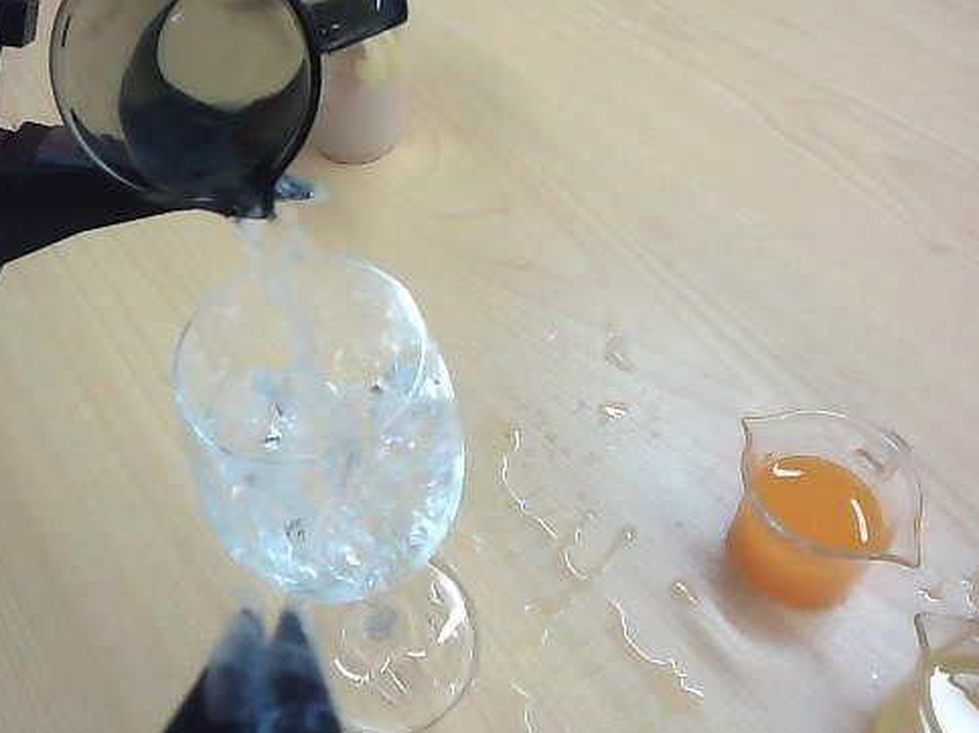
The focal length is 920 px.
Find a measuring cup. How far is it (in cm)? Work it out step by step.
Location: (854, 466)
Opposite edges: (824, 412), (824, 606)
Size in the image = 606 - 412 = 194 px
Actual size ≈ 7.5 cm
Depth = focal length · actual size / size in the image = 920 · 7.5 / 194 = 35.6 cm
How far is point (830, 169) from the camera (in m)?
0.52
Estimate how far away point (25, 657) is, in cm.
39.1
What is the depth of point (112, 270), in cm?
53.3
